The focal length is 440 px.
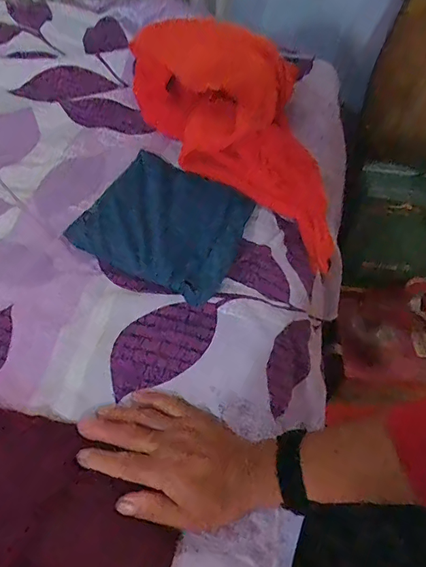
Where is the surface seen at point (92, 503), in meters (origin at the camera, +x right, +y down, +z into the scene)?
(-0.102, 0.187, 0.377)

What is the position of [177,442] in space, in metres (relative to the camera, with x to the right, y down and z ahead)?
(-0.032, 0.143, 0.401)

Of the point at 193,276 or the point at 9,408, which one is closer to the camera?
the point at 9,408

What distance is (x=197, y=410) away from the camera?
0.438 metres

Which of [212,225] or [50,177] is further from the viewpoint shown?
[50,177]

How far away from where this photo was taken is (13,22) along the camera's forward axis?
741mm

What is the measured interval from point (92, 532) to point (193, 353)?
184 mm

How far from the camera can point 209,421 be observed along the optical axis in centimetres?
43.4

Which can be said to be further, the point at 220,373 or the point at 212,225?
the point at 212,225

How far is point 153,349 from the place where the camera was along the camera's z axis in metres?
0.466

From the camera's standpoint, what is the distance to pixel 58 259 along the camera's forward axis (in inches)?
20.63

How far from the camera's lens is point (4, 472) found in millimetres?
388

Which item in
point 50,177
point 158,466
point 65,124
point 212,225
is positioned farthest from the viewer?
point 65,124

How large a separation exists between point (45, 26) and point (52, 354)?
0.635 meters

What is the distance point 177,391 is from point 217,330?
0.078 m

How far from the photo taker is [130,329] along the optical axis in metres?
0.473

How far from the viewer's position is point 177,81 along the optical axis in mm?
622

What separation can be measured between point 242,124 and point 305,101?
22.2 cm

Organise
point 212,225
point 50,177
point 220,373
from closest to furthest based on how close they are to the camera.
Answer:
point 220,373
point 212,225
point 50,177

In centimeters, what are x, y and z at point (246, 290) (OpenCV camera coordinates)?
(3.8, 0.8, 50.2)

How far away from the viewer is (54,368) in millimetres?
452

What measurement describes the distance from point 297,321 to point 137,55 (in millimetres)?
432

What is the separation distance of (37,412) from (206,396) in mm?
165
